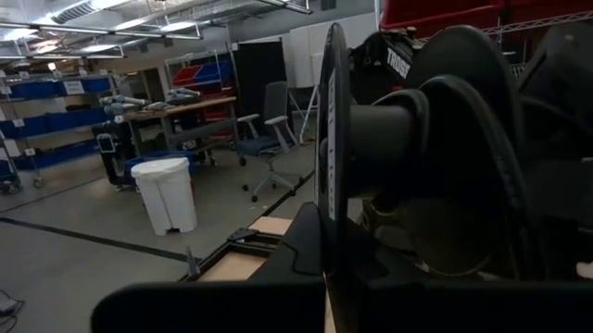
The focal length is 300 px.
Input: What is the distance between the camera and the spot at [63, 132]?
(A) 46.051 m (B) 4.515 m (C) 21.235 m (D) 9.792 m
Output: B
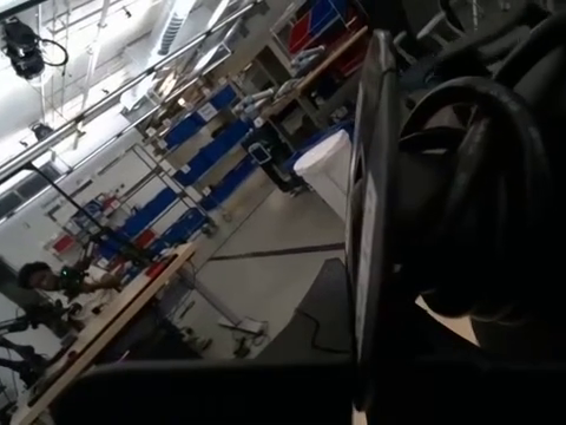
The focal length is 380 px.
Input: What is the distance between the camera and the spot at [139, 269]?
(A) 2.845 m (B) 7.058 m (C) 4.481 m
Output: A
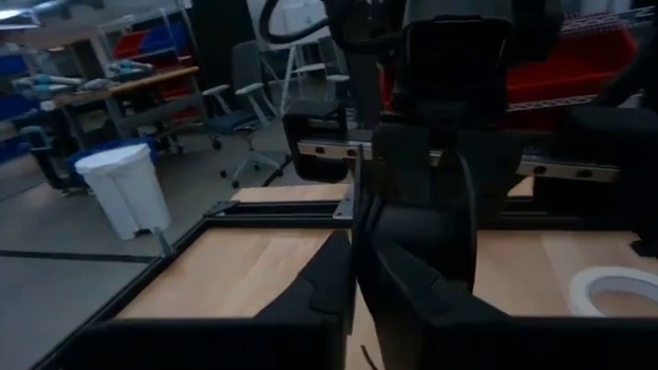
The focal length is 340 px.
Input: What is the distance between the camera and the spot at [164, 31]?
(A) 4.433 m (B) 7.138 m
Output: A
